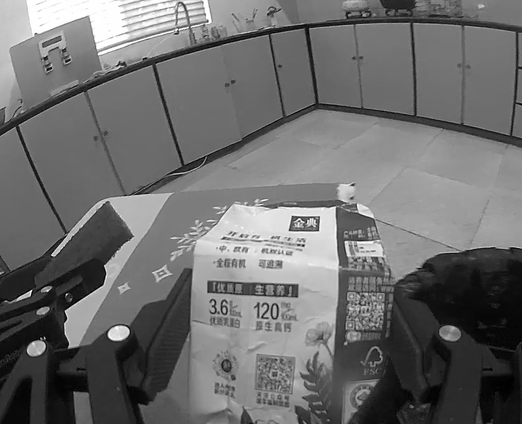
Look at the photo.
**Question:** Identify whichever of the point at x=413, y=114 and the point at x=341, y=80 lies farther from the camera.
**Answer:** the point at x=341, y=80

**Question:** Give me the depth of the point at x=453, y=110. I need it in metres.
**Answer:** about 1.61 metres

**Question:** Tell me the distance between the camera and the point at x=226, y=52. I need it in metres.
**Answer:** about 1.76 metres

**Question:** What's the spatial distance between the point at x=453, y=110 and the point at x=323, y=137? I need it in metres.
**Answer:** about 0.91 metres

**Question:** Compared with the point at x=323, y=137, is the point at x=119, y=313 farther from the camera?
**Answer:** no

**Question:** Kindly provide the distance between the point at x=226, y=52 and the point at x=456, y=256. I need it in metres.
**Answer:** about 1.88 metres

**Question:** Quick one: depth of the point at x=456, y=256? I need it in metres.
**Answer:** about 0.28 metres

